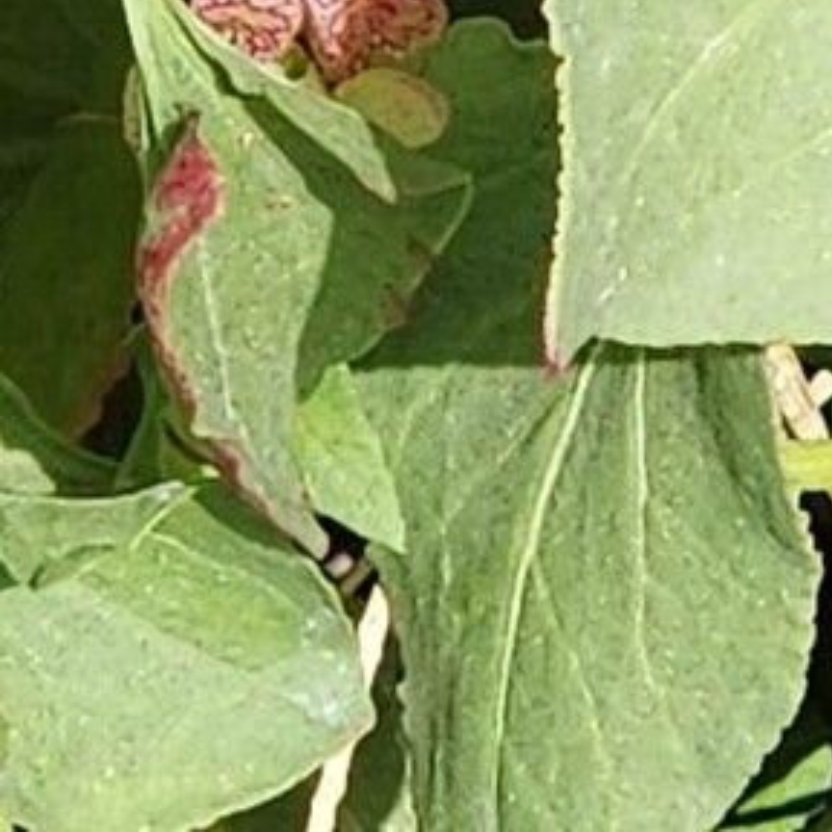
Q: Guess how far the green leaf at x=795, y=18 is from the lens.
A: 361mm
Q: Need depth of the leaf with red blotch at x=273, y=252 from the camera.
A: 372mm
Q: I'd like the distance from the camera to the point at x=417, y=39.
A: 382mm
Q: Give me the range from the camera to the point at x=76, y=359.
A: 426mm
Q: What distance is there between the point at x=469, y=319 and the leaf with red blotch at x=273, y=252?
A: 24mm
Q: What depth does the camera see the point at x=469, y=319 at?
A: 393mm
